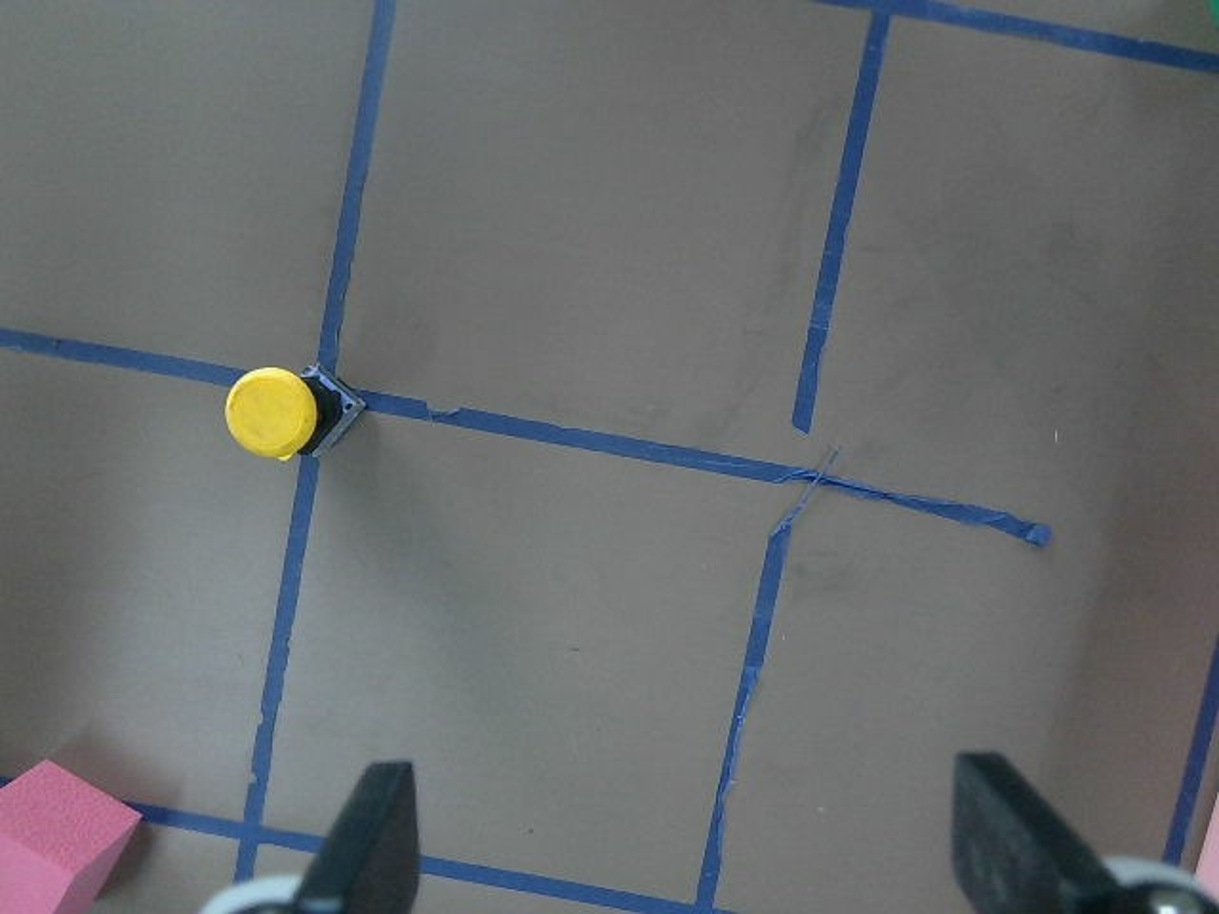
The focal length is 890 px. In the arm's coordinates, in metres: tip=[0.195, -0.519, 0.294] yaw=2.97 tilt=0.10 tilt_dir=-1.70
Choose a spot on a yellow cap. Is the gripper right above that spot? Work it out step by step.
Yellow cap: pixel (269, 408)
Going straight down, the gripper lands at: (645, 570)
Gap right in the image ≈ -0.158 m
Gap up in the image ≈ 0.082 m
Image right, in the arm's axes = (cos(yaw), sin(yaw)) = (cos(2.97), sin(2.97)) = (-0.985, 0.171)
Image up, in the arm's axes = (-sin(yaw), cos(yaw)) = (-0.171, -0.985)
Move = gap right × image right + gap up × image up = -0.158 × (-0.985, 0.171) + 0.082 × (-0.171, -0.985) = (0.142, -0.108) m
New position = tip + move = (0.195, -0.519) + (0.142, -0.108) = (0.337, -0.627) m
Distance to move = √(0.142² + (-0.108)²) = 0.178 m
Lined up (within 0.02 m)? 0.178 ≥ 0.02, so no
